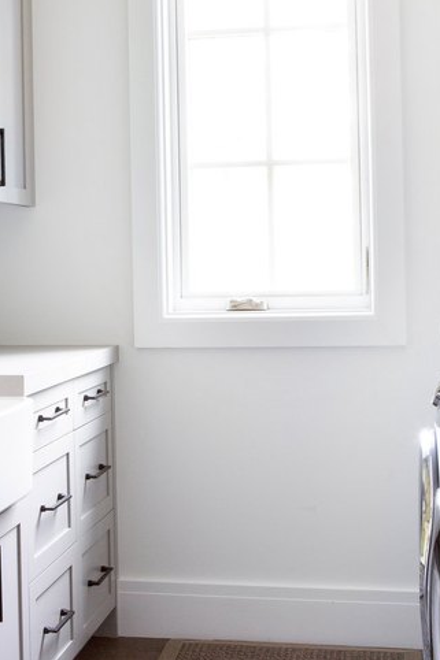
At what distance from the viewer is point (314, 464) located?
3.12 meters

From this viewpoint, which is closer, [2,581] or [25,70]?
[2,581]

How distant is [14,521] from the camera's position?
2.32 m

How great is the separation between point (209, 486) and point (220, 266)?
0.65 meters

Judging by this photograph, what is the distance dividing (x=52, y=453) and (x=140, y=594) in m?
0.79

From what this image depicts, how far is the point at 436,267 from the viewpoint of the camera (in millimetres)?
3016

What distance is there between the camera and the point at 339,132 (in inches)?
124

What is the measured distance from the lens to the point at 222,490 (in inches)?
125

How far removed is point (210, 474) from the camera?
125 inches

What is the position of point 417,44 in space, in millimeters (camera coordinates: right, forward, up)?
(545, 2983, 790)

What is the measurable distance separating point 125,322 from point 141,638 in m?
0.91

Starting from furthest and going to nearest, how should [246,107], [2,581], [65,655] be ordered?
[246,107], [65,655], [2,581]

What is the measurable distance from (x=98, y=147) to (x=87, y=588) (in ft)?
4.10

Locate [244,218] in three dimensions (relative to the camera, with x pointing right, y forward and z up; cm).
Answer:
(7, 321, 33)

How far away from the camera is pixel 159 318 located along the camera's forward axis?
313cm

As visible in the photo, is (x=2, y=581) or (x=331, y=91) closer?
(x=2, y=581)

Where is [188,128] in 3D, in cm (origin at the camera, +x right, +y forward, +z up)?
(-9, 321, 61)

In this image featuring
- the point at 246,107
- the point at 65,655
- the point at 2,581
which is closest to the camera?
the point at 2,581

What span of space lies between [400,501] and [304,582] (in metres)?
0.36

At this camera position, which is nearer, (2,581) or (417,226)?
(2,581)

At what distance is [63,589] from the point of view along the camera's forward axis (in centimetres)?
270

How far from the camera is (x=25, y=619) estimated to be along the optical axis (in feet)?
7.84

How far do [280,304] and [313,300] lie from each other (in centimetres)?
10
